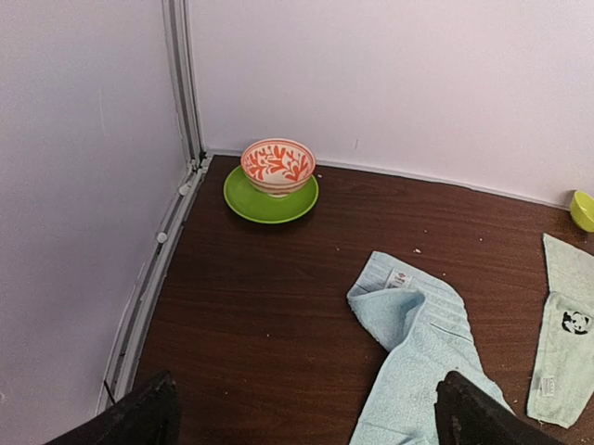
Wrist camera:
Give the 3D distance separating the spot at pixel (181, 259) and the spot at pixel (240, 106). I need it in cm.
28.9cm

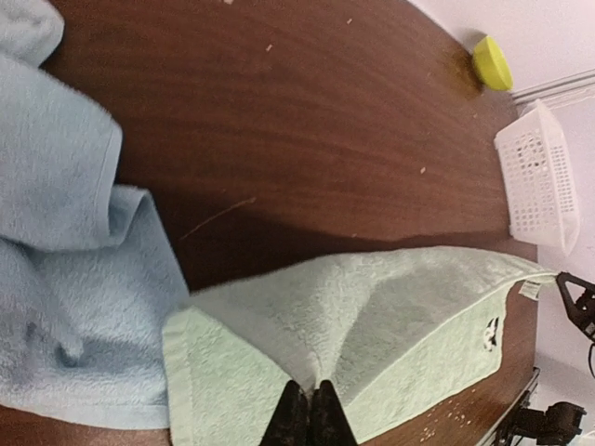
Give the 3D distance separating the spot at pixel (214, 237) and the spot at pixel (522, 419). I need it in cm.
68.2cm

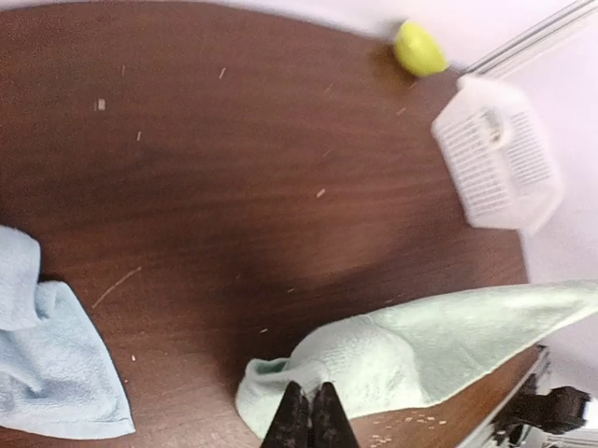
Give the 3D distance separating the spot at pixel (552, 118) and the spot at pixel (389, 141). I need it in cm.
48.9cm

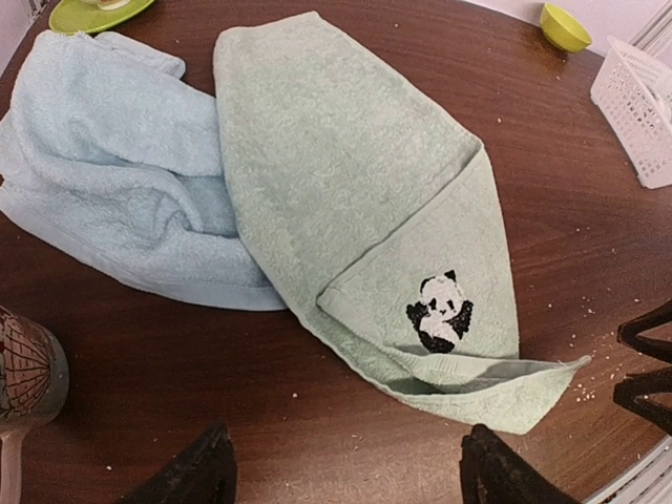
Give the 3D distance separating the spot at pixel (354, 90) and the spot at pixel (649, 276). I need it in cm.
43.3cm

